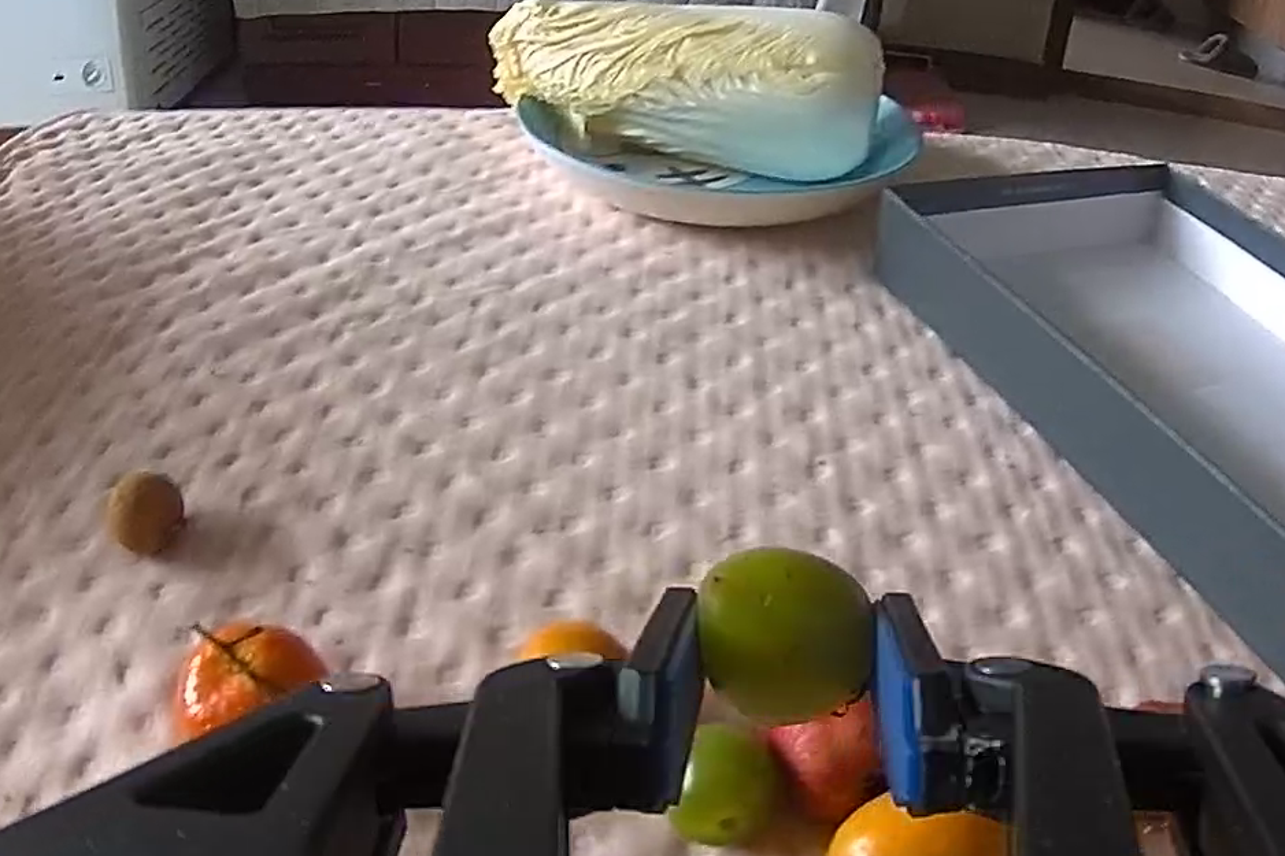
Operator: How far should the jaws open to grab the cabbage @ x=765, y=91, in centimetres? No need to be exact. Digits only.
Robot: 7
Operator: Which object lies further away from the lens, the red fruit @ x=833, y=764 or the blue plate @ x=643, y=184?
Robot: blue plate
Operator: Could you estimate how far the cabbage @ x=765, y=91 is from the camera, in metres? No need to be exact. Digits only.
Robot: 0.46
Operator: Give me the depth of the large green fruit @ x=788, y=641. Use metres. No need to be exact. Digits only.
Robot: 0.14
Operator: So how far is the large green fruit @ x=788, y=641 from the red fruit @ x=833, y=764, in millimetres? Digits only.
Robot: 83
